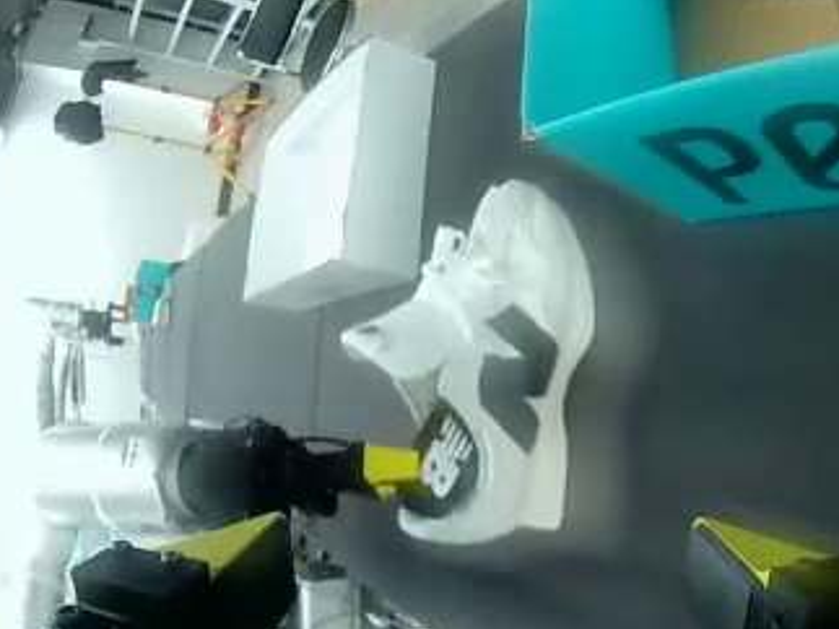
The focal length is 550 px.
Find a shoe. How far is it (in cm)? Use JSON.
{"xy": [481, 349], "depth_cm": 38.5}
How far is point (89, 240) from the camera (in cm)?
359.8
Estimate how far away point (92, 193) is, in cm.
360.1
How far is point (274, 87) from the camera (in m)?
4.096
